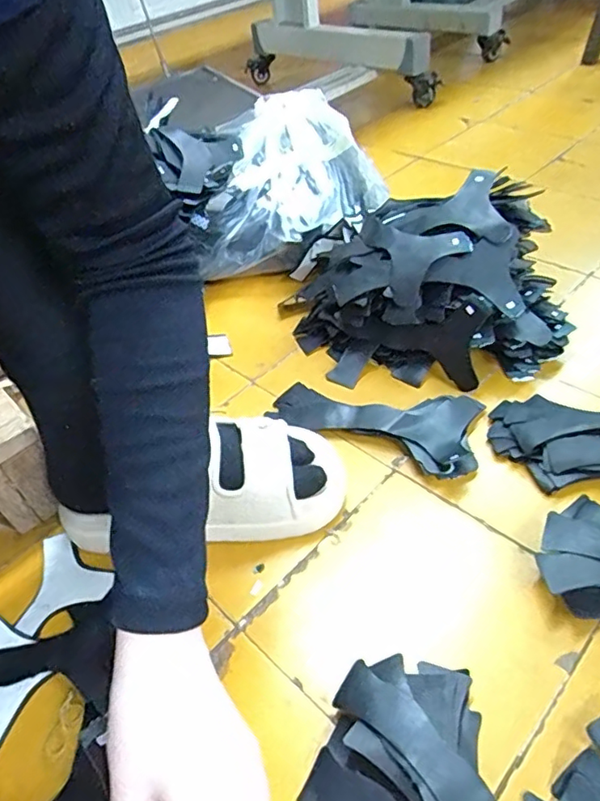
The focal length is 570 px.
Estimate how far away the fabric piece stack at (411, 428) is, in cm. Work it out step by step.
Endpoints: (266, 414), (468, 429)
Physical size ≈ 20.4 cm
Size in the image = sqrt((468 - 266)^2 + (429 - 414)^2) = 203 px
Distance = focal length * physical size / size in the image = 570 * 20.4 / 203 = 57.3 cm
